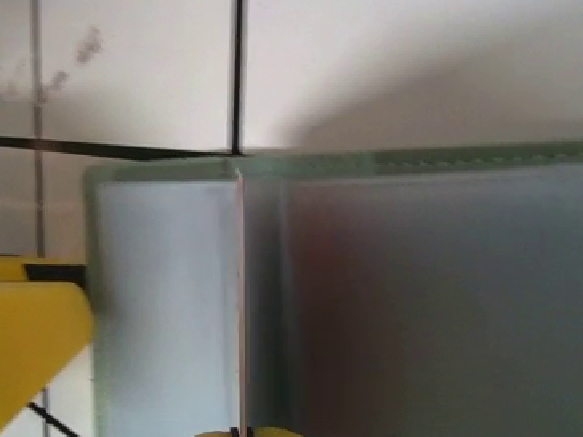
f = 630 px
<question>Any idea how far the surface at (37, 276) is from the card holder @ (489, 325) (meters)?</question>
<answer>0.133</answer>
<question>Tell me the distance from the viewpoint to the card holder @ (489, 325). Report lengths in meters.</question>
<answer>0.103</answer>
<question>Find the depth of the surface at (194, 36). Report lengths in meters.</question>
<answer>0.152</answer>
<question>For this image, determine the depth of the surface at (313, 314). Report lengths in meters.</question>
<answer>0.129</answer>
<question>distance camera the surface at (215, 119)
Report lengths in meters.</question>
<answer>0.149</answer>
<question>Relative to the camera, is the surface at (373, 181) farther off than the surface at (37, 276)? Yes or no?</question>
<answer>no</answer>
<question>Which is more close to camera, the surface at (373, 111) or the surface at (577, 104)?</question>
<answer>surface at (577, 104)</answer>
